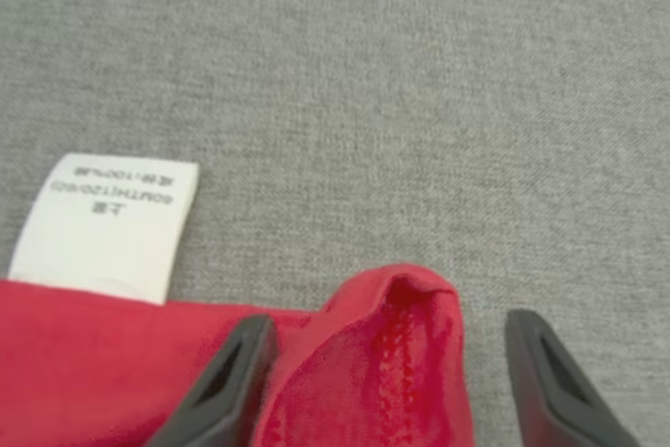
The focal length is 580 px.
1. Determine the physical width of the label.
2.7 cm
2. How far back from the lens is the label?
10.6 cm
